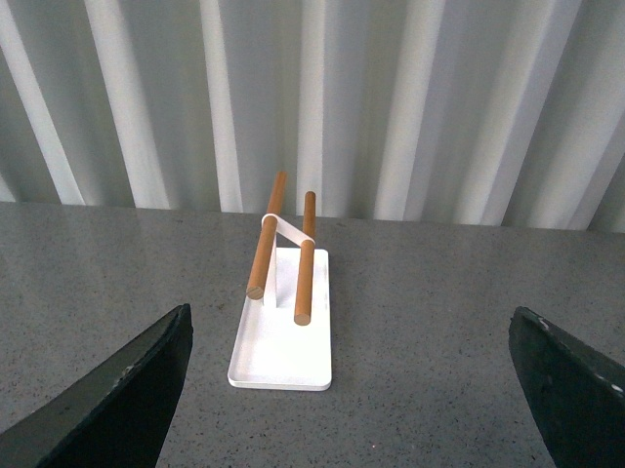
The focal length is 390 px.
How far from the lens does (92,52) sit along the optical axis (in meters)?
0.595

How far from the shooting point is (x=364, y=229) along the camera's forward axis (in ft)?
2.274

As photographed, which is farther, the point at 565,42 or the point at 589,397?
the point at 565,42

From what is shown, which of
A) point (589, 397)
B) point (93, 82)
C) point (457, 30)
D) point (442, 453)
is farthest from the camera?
point (93, 82)

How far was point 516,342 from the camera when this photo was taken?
9.6cm

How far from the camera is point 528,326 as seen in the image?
91mm

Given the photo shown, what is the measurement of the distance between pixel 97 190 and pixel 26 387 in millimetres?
420

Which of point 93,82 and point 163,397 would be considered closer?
point 163,397

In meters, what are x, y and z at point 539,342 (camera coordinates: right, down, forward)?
(0.051, 0.023, 0.087)

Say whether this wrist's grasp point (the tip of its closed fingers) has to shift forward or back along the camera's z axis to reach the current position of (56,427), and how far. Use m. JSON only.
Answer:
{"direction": "back", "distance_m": 0.042}

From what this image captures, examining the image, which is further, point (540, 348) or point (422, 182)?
point (422, 182)

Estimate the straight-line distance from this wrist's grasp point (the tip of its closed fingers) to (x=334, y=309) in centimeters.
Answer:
41.3

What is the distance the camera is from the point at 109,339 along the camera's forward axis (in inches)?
17.66

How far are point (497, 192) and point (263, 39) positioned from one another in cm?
46.7

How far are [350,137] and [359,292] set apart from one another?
263 mm

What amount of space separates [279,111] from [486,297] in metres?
0.428

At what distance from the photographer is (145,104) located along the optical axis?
609mm

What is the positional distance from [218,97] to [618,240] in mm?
740

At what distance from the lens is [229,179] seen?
2.223 ft

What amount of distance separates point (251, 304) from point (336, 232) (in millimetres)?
233

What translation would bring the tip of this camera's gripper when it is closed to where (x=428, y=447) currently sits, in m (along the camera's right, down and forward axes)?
(0.097, 0.169, 0.253)

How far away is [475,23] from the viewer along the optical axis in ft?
1.820

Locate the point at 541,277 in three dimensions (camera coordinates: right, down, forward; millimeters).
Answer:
(350, 57, 591)

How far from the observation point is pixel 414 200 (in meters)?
0.701

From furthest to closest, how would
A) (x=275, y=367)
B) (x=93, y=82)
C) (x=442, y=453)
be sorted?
(x=93, y=82)
(x=275, y=367)
(x=442, y=453)

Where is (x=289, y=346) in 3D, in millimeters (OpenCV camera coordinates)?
(-26, 123, 449)

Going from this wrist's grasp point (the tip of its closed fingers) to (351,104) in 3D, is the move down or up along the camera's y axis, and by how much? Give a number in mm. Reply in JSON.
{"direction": "up", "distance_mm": 235}
